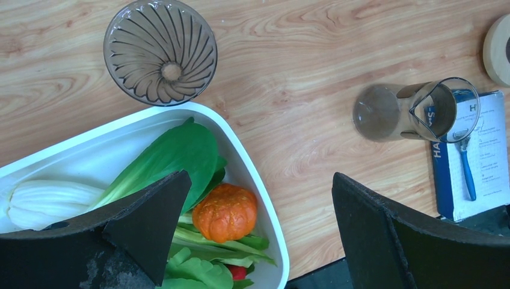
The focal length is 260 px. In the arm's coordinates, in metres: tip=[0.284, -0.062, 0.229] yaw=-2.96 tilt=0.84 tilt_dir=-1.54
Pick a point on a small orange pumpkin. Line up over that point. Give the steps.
Small orange pumpkin: pixel (225, 212)
Spot straight below the gripper: (236, 154)
Error right in the image ~ -0.012 m
Error up in the image ~ -0.066 m
Image right, in the arm's axes = (cos(yaw), sin(yaw)) = (cos(-2.96), sin(-2.96)) = (-0.984, -0.181)
Image up, in the arm's axes = (-sin(yaw), cos(yaw)) = (0.181, -0.984)
Move = error right * image right + error up * image up = -0.012 * (-0.984, -0.181) + (-0.066) * (0.181, -0.984) = (0.000, 0.067) m
Goal = tip + move = (0.284, -0.062) + (0.000, 0.067) = (0.284, 0.005) m
Distance to move = sqrt(0.000**2 + 0.067**2) = 0.067 m
Lined up to begin with (within 0.02 m)? 0.067 >= 0.02, so no
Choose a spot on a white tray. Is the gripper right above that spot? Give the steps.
White tray: pixel (87, 159)
Spot straight below the gripper: (236, 154)
Error right in the image ~ -0.181 m
Error up in the image ~ -0.012 m
Image right, in the arm's axes = (cos(yaw), sin(yaw)) = (cos(-2.96), sin(-2.96)) = (-0.984, -0.181)
Image up, in the arm's axes = (-sin(yaw), cos(yaw)) = (0.181, -0.984)
Move = error right * image right + error up * image up = -0.181 * (-0.984, -0.181) + (-0.012) * (0.181, -0.984) = (0.176, 0.045) m
Goal = tip + move = (0.284, -0.062) + (0.176, 0.045) = (0.460, -0.017) m
Distance to move = sqrt(0.176**2 + 0.045**2) = 0.182 m
Lined up (within 0.02 m)? 0.182 >= 0.02, so no
